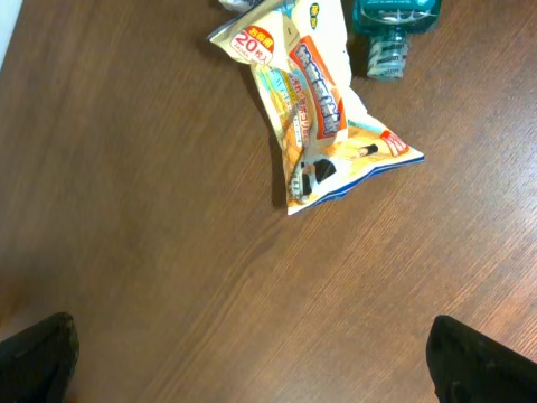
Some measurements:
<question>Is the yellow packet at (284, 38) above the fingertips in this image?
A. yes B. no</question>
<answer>A. yes</answer>
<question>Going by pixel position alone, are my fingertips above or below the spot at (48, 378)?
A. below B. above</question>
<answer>B. above</answer>
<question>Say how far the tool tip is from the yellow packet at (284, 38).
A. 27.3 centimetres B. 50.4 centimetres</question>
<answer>A. 27.3 centimetres</answer>
